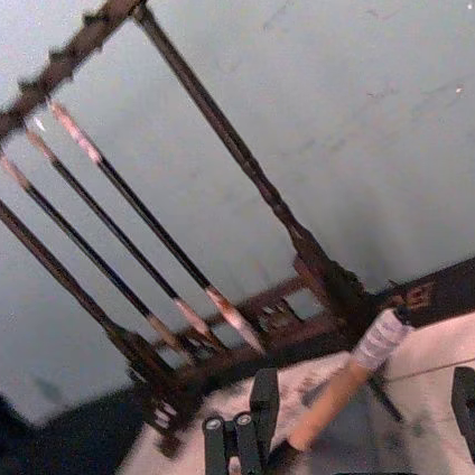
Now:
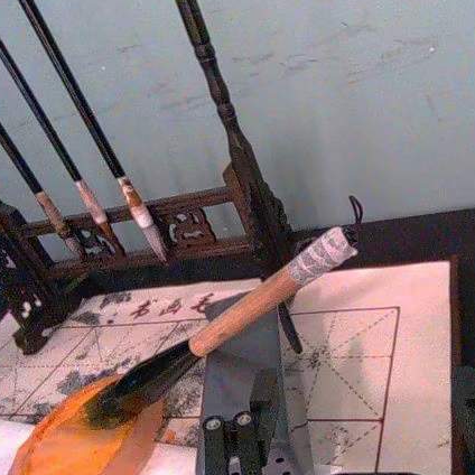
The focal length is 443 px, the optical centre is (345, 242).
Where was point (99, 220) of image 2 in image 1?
[201, 328]
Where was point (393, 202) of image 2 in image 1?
[465, 242]
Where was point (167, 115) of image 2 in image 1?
[240, 219]
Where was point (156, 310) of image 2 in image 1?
hidden
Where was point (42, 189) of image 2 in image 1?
[151, 313]
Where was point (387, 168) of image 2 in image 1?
[449, 212]
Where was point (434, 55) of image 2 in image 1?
[461, 95]
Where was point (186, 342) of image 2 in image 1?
[286, 436]
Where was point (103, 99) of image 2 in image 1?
[186, 219]
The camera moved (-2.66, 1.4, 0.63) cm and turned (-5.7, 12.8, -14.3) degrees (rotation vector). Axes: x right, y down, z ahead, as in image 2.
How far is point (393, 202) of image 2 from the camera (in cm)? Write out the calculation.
Match in image 1: (465, 242)
Lens distortion: small
With the camera's turn undone = (465, 242) rotated by (5.7, -12.8, 14.3) degrees = (366, 215)
Parallax in x = 366 − 393 = -27 px
Pixels from centre = 366 − 345 = 21 px
Depth = (focal length × move right − pixels from centre × move ahead) ÷ parallax = (443 × (-2.66) − 21 × 0.63) ÷ (-27) = (-1178.38 − 13.23) ÷ (-27) = -1191.61 ÷ (-27) = 44.1 cm
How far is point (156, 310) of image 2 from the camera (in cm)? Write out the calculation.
Match in image 1: hidden, so can't triangulate
Estimated depth ≈ 41.7 cm
